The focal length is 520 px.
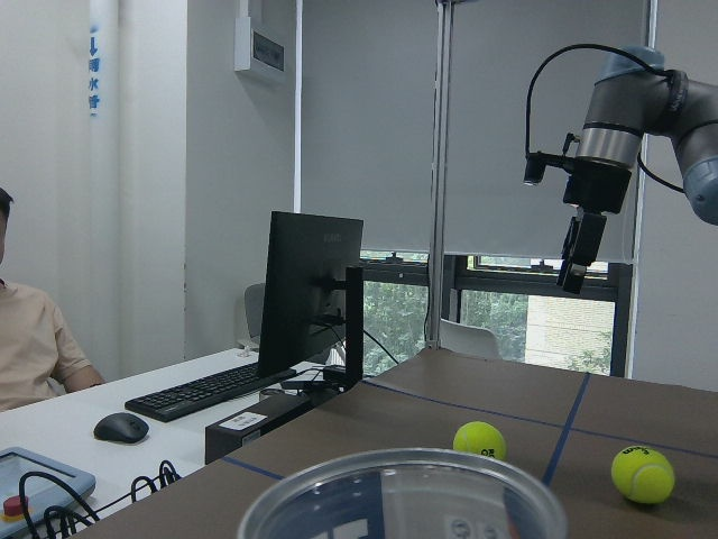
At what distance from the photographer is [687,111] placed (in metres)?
0.603

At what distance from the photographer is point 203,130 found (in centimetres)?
186.6

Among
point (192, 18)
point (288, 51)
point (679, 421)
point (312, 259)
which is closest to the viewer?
point (679, 421)

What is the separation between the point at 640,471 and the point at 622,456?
2.9cm

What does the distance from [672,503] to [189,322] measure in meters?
1.570

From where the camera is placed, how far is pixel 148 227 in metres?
1.890

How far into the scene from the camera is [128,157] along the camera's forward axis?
1.909 meters

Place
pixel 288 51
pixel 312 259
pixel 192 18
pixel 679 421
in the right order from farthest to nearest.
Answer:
pixel 288 51 → pixel 192 18 → pixel 312 259 → pixel 679 421

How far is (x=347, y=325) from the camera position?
1.141m

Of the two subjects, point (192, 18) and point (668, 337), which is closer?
point (668, 337)

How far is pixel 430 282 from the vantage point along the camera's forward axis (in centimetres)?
134.2

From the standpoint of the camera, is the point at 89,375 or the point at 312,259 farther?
the point at 89,375

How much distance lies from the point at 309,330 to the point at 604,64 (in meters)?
0.715

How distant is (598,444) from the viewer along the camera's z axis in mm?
750

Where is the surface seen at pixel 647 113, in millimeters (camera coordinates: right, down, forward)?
(340, -186, 612)

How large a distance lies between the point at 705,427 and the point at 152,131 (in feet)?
5.962

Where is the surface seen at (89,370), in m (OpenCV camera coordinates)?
(-0.784, 0.285, 1.511)

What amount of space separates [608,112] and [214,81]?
1.597m

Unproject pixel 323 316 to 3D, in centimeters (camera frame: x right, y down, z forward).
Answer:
(-7.7, 9.7, 113.5)

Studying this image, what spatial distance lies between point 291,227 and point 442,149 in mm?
543

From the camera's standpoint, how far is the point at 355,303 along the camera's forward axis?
1133mm

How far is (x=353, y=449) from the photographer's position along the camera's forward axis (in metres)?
0.705

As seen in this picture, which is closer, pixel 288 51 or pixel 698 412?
pixel 698 412
